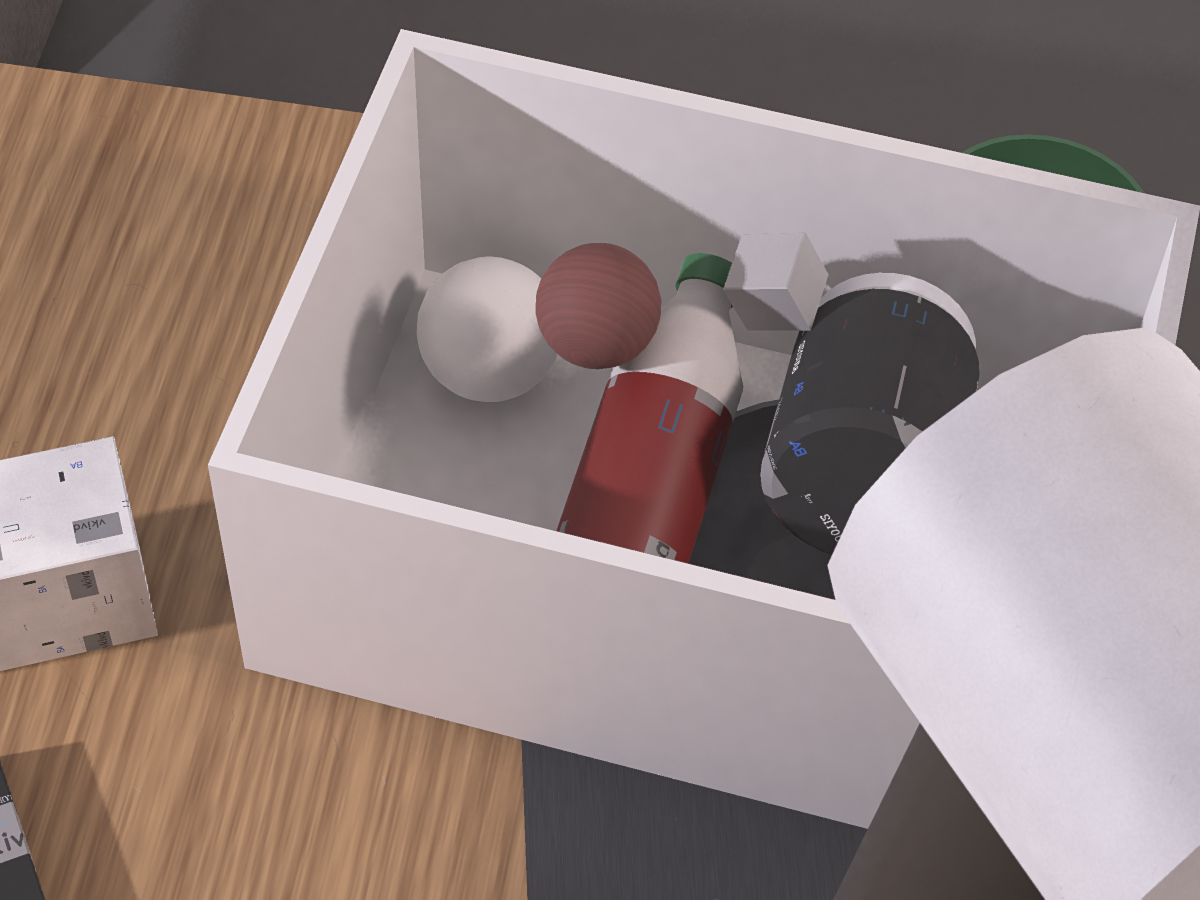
Report the depth value at point column 13, row 607. Use cm. -> 114.0 cm
Which is nearer to us in this shot, point column 1124, row 160 or the jar at column 862, row 396? -> the jar at column 862, row 396
Where along the depth axis is point column 430, row 461, counting from the camera, in cm? -> 125.0 cm
The bottle at column 662, row 426 — depth, in cm? -> 112.4 cm
Distance of the ball at column 484, row 330 from the lens, in cm? -> 121.7 cm
